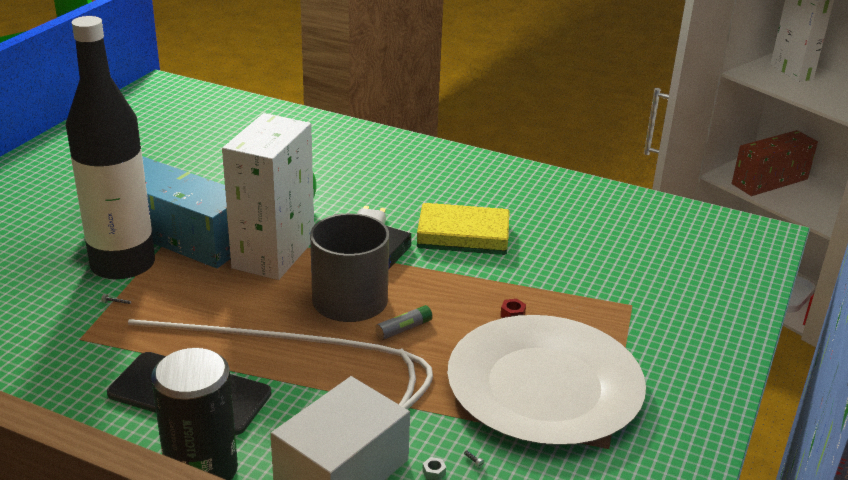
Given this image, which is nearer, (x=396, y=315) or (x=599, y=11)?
(x=396, y=315)

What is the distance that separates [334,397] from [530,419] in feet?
0.663

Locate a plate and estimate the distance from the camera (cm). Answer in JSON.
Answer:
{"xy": [546, 379], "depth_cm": 107.3}

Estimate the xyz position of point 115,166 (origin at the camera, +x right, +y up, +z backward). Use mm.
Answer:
(-338, 80, -1129)

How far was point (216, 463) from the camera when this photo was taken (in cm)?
91.3

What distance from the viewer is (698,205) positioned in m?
1.396

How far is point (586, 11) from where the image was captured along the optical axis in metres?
3.771

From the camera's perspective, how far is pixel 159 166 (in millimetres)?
1288

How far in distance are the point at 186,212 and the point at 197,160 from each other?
26.1 cm

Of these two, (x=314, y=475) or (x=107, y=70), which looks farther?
(x=107, y=70)

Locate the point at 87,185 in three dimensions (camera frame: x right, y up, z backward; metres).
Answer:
(-0.372, 0.060, -1.140)

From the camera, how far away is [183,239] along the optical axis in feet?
4.055

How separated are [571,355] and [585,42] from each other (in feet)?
8.418

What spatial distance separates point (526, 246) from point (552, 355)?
0.221 metres

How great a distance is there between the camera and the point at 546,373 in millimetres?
1082

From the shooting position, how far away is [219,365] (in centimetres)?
89.4

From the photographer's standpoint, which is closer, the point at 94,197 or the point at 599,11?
the point at 94,197

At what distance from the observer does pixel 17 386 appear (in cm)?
104.4
